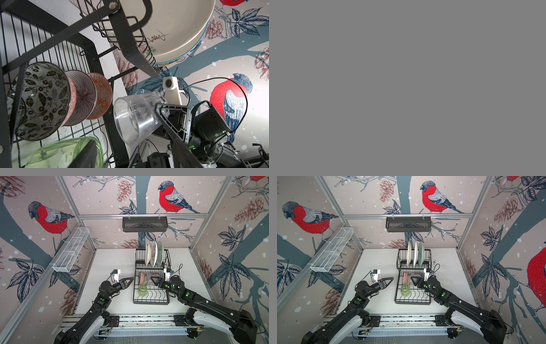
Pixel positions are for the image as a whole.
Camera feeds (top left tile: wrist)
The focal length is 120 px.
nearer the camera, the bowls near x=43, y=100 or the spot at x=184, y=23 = spot at x=184, y=23
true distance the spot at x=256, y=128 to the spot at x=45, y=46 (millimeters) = 920
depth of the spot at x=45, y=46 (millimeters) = 147
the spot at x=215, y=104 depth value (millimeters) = 688
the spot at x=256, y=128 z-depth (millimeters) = 637
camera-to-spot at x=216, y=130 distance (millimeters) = 286
